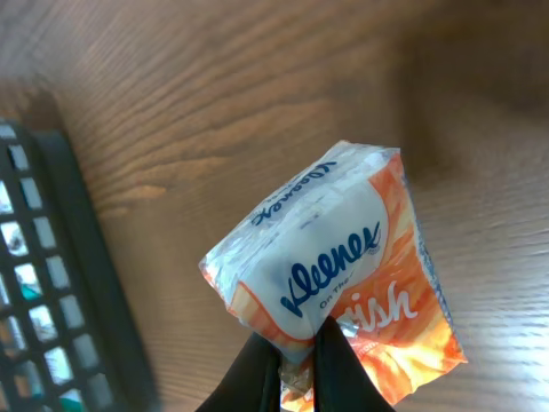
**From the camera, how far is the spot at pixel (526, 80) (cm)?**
Approximately 13.9 cm

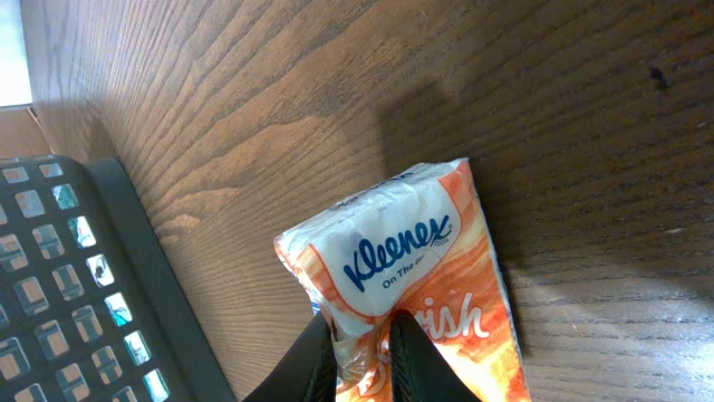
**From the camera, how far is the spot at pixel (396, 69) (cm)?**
Approximately 10.8 cm

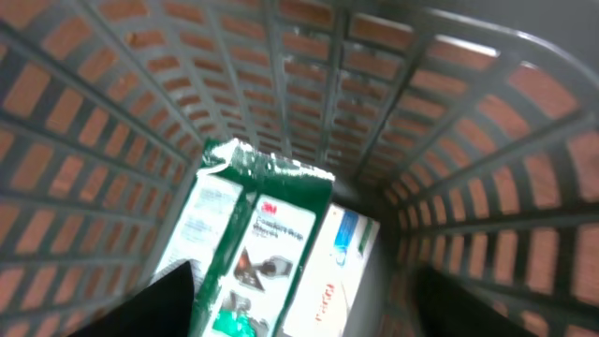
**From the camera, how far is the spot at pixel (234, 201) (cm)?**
Approximately 30.6 cm

